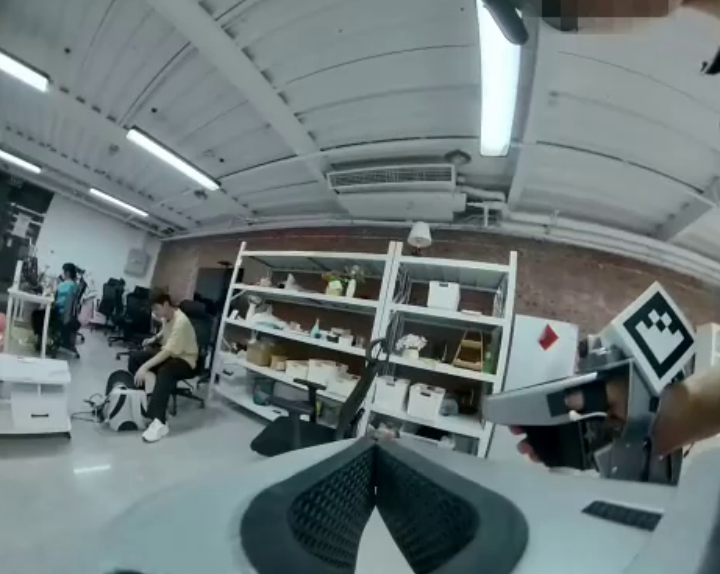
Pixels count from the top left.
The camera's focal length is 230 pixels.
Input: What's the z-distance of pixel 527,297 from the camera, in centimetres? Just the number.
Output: 208.7
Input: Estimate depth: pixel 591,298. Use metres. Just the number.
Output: 1.816
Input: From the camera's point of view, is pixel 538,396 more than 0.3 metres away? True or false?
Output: False.
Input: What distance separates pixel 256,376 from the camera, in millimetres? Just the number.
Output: 2434
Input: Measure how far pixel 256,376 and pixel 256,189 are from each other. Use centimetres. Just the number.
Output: 261.4
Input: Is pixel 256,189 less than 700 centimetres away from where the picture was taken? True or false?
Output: True.
